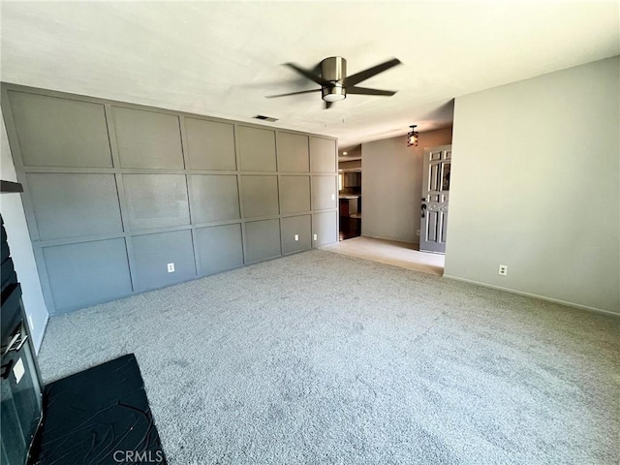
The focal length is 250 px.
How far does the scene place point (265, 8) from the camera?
1.52 meters

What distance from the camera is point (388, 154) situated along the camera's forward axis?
591 centimetres

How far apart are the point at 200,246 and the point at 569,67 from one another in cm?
482

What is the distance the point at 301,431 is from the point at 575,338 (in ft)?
7.98

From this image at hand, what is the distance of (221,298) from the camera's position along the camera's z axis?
120 inches

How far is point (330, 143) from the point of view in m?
5.52

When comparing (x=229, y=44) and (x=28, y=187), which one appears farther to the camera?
(x=28, y=187)

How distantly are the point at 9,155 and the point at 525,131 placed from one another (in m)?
5.28

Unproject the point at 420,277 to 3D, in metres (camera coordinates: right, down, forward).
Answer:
(1.61, 0.65, 3.59)

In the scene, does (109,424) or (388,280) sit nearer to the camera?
(109,424)

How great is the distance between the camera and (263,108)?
134 inches

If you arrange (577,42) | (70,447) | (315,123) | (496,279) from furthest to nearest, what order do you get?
(315,123) → (496,279) → (577,42) → (70,447)

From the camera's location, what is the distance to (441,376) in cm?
172

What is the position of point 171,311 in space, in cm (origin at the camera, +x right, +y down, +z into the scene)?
(-154, 88, 275)

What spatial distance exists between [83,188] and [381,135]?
5185mm

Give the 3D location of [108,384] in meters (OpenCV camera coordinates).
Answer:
(-1.42, 1.07, 1.74)

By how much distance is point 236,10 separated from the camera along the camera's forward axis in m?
1.53

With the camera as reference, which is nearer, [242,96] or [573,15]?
[573,15]

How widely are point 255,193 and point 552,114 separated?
3942 mm

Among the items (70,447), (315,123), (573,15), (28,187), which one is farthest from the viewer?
(315,123)

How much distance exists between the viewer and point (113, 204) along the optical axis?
300 cm

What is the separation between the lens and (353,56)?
82.7 inches

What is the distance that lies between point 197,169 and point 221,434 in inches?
128
